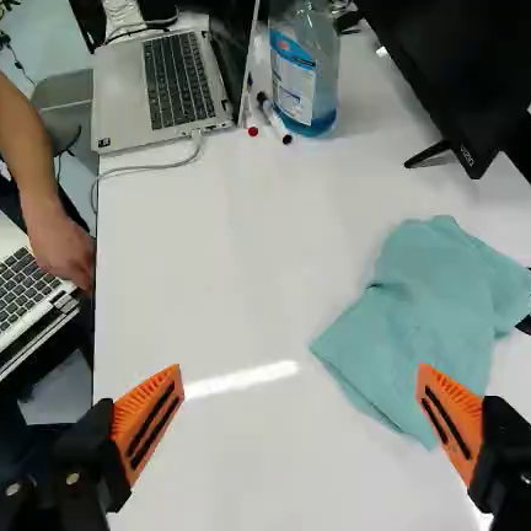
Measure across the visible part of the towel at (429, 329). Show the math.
True size ≈ 15.1 cm
Opposite edges: (366, 284), (489, 371)
Apparent size = √((489 − 366)² + (371 − 284)²) = 151 px
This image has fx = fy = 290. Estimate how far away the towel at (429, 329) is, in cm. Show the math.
Distance = focal length × true size ÷ apparent size = 290 × 15.1 ÷ 151 = 29.0 cm
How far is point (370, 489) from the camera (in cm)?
27.0
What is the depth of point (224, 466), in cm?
28.1
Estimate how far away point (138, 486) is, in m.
0.275
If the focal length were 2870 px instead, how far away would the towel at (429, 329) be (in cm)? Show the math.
Distance = focal length × true size ÷ apparent size = 2870 × 15.1 ÷ 151 = 287.0 cm
